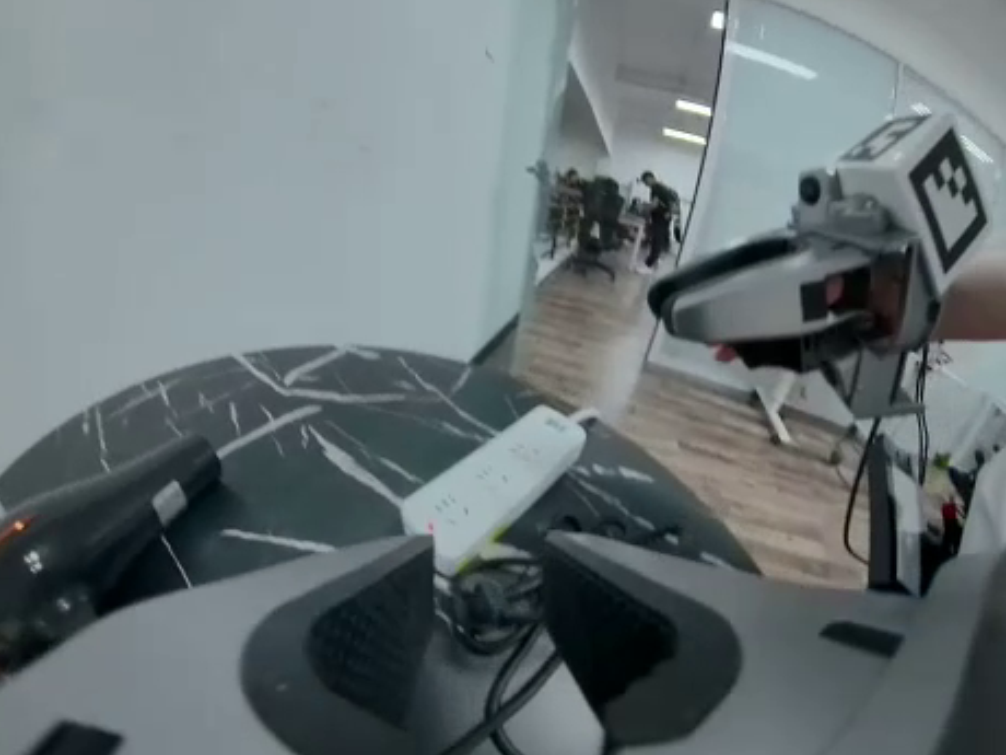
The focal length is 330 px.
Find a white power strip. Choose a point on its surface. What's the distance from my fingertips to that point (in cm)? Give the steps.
Where the fingertips would meet: pixel (511, 531), depth ≈ 11.0 cm
White power strip: pixel (493, 484), depth ≈ 23.2 cm
Forward = object depth − fingertip depth = 23.2 − 11.0 = 12.2 cm
Right of the fingertips ≈ -0.5 cm
Down from the fingertips ≈ 2.3 cm
Distance = √(forward² + right² + down²) = √(12.2² + (-0.5)² + 2.3²) = 12.4 cm
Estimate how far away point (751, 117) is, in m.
1.253
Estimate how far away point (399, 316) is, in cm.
94.1
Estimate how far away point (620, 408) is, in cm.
170.6
